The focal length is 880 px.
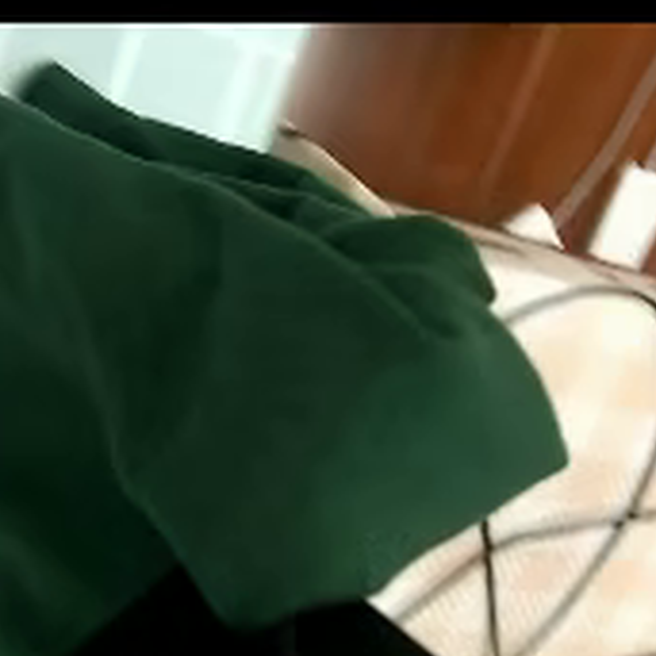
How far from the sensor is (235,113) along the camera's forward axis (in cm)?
43.6

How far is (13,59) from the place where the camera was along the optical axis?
0.386 m

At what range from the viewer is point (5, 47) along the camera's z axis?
0.383 m

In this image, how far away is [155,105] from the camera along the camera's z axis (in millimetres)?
419

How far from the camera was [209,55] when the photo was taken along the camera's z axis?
42.4 centimetres

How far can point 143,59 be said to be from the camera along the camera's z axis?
41.1cm

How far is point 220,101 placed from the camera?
1.417ft

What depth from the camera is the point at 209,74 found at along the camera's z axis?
426 mm
